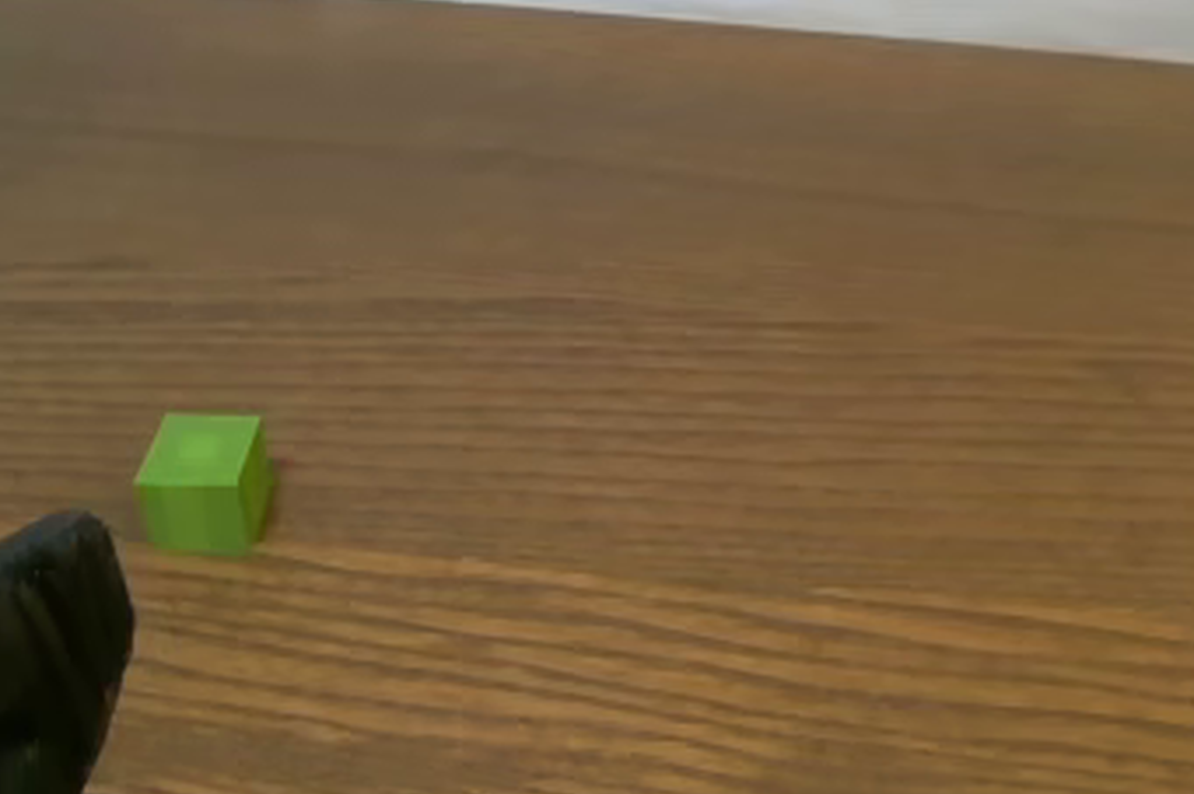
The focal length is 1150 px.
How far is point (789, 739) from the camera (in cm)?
27.3
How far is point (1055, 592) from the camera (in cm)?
31.6
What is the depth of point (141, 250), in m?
0.425
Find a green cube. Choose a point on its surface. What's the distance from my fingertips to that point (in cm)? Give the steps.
Where the fingertips would meet: pixel (684, 584), depth ≈ 9.9 cm
Green cube: pixel (204, 480), depth ≈ 29.9 cm
Forward = object depth - fingertip depth = 29.9 - 9.9 = 20.0 cm
Right of the fingertips ≈ -12.5 cm
Down from the fingertips ≈ 3.5 cm
Straight-line distance = √(forward² + right² + down²) = √(20.0² + (-12.5)² + 3.5²) = 23.8 cm
